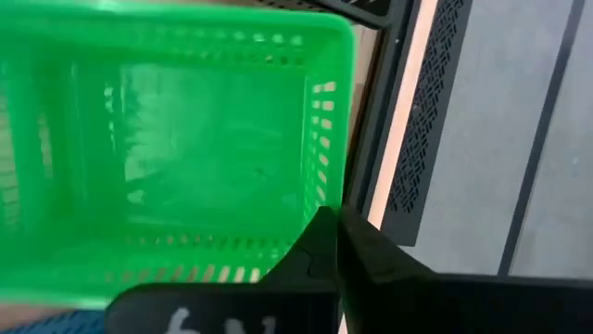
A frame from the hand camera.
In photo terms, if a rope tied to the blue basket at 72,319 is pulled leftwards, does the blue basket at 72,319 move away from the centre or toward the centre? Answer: away from the centre
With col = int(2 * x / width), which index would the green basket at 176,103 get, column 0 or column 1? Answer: column 0
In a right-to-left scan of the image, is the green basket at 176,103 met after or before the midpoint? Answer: after
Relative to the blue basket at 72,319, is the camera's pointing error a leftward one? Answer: no
